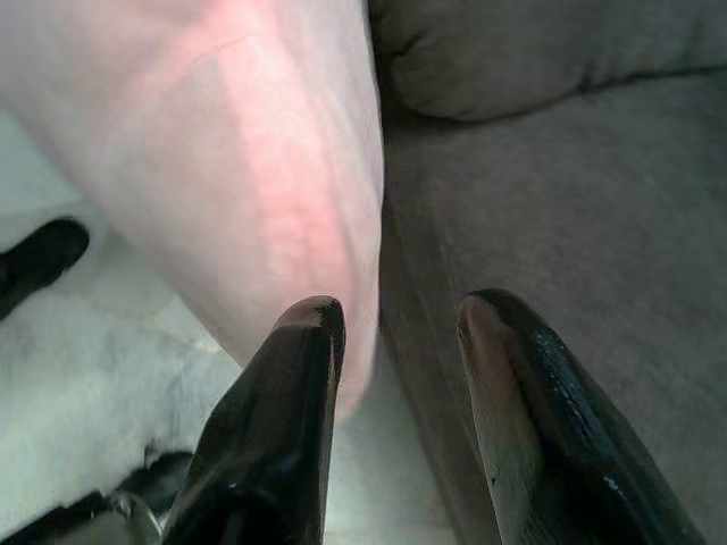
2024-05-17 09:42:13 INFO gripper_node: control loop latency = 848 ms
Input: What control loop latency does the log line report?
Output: The log reports a control loop latency of 848 ms.
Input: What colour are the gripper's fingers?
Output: Mostly black
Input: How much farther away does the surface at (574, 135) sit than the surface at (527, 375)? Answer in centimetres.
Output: 27.4
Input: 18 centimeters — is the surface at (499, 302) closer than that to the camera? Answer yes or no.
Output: yes
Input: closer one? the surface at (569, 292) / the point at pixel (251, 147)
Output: point at pixel (251, 147)
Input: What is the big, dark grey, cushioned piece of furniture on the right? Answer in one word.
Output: Sofa
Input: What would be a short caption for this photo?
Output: Gripper near pale fabric and sofa
